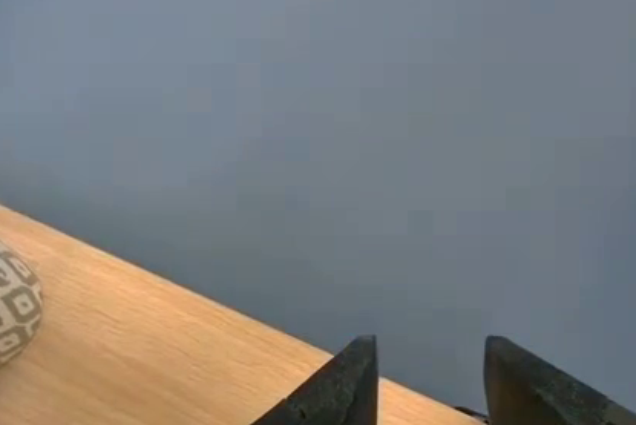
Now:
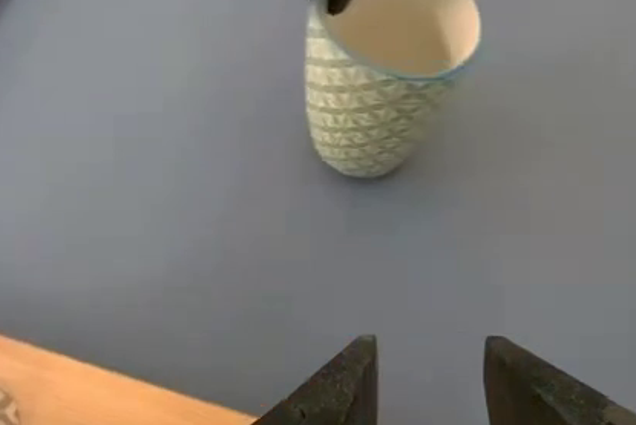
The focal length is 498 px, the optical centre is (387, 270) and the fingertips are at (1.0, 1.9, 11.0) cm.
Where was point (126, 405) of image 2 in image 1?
[148, 299]
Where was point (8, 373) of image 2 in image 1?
[33, 254]
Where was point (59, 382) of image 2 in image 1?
[81, 269]
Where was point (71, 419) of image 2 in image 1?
[92, 306]
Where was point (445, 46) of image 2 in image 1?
out of view
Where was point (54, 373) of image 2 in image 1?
[77, 260]
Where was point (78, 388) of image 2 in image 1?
[101, 278]
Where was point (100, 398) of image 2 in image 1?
[122, 289]
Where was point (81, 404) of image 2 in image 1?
[104, 292]
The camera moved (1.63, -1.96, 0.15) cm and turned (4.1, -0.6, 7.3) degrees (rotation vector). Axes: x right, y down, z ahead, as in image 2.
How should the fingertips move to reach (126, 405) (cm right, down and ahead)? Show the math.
In image 1: (148, 299)
Lens distortion: small
With the camera's turn undone = (148, 299) rotated by (-4.1, 0.6, -7.3) degrees = (160, 365)
Disparity in y = 365 - 405 = -40 px
Pixels from centre = 365 - 270 = 95 px
Depth = (focal length × move down - pixels from centre × move ahead) / disparity = (498 × (-1.96) - 95 × 0.15) / (-40) = (-976.08 - 14.25) / (-40) = -990.33 / (-40) = 24.8 cm
Right of the camera = (x - centre x) × depth / focal length = (126 - 387) × 24.8 / 498 = -13.0 cm
Down from the camera = (y - centre y) × depth / focal length = (405 - 270) × 24.8 / 498 = 6.7 cm
From the fingertips = (right, down, depth) - fingertips = (-13.0, 6.7, 24.8) - (1.0, 1.9, 11.0) = (-14.0, 4.8, 13.8) cm
Is that point where the fingertips would close? no
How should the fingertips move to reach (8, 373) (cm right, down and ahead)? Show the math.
In image 1: (33, 254)
Lens distortion: small
With the camera's turn undone = (33, 254) rotated by (-4.1, 0.6, -7.3) degrees = (43, 334)
Disparity in y = 334 - 373 = -39 px
Pixels from centre = 334 - 270 = 64 px
Depth = (focal length × move down - pixels from centre × move ahead) / disparity = (498 × (-1.96) - 64 × 0.15) / (-39) = (-976.08 - 9.6) / (-39) = -985.68 / (-39) = 25.3 cm
Right of the camera ≈ -19.5 cm
Down from the camera ≈ 5.3 cm
From the fingertips = (right, down, depth) - fingertips = (-19.5, 5.3, 25.3) - (1.0, 1.9, 11.0) = (-20.5, 3.4, 14.3) cm
Is that point where the fingertips would close? no
